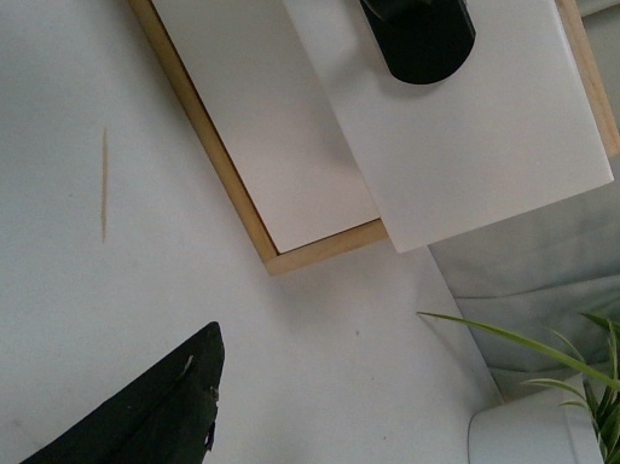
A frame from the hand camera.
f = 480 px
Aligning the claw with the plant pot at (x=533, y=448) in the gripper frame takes 5.7 inches to the right and 13.7 inches down.
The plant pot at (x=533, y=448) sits 17.1 inches from the gripper's fingertips.
